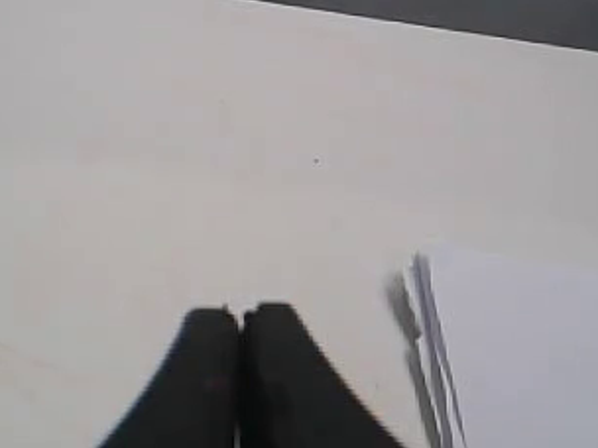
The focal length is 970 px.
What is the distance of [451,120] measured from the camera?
0.593 m

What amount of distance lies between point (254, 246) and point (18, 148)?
131 mm

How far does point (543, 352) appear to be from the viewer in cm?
42.7

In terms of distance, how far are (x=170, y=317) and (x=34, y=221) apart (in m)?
0.084

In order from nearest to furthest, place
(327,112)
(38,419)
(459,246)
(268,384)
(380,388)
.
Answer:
(268,384) → (38,419) → (380,388) → (459,246) → (327,112)

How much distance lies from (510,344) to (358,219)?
0.332 feet

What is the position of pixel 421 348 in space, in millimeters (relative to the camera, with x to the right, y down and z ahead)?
(51, 52, 417)

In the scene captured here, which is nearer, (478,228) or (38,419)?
(38,419)

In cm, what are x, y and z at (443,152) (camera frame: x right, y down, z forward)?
(8.2, -4.1, 56.0)

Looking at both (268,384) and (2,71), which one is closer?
(268,384)

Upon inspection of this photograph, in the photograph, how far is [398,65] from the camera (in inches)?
25.20

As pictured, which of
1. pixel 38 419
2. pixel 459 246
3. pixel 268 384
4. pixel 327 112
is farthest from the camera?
pixel 327 112

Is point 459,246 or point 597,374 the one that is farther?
point 459,246

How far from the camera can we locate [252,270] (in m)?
0.439

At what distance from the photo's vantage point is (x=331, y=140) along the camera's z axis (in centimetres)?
54.6

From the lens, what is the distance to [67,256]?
0.420m

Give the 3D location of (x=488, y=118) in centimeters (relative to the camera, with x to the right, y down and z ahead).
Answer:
(11.6, -6.5, 60.2)

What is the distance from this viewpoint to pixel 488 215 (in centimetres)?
51.4

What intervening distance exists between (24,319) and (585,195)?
31.9 centimetres

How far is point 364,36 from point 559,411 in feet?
1.127

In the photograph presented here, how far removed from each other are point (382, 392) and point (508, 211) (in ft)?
0.544

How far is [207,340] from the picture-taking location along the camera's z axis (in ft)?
0.348

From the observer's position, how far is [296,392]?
9.5 cm
